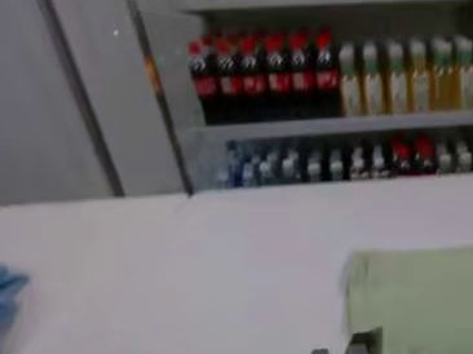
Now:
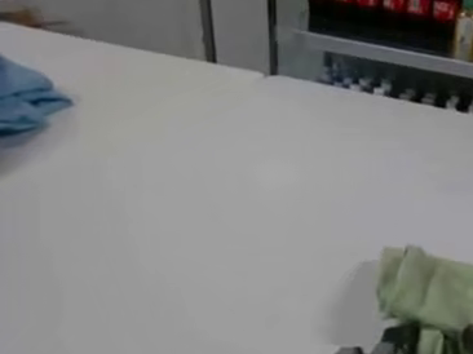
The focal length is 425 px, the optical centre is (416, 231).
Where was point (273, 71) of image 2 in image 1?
[185, 175]
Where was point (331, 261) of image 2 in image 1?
[303, 345]
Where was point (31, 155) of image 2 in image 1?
[17, 338]
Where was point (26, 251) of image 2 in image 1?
out of view
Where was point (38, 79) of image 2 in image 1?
out of view
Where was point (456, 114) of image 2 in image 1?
[363, 185]
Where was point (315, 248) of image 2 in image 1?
[288, 339]
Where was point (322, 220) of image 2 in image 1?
[285, 314]
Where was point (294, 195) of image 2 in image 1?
[255, 301]
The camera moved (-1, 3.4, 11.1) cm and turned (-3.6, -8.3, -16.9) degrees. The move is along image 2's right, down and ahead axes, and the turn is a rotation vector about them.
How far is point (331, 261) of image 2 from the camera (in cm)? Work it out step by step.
Match in image 1: (303, 345)
Lens distortion: small
Corrected for the turn = (303, 345) rotated by (3.6, 8.3, 16.9) degrees = (344, 287)
Parallax in y = 287 - 261 = 26 px
Pixels from centre = 287 - 231 = 56 px
Depth = (focal length * move down - pixels from centre * move ahead) / parallax = (425 * 3.4 - 56 * 11.1) / 26 = (1445 - 621.6) / 26 = 823.4 / 26 = 31.7 cm
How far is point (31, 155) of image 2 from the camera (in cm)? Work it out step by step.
Match in image 1: (17, 338)
Lens distortion: too large to triangulate
Estimated depth ≈ 36.0 cm
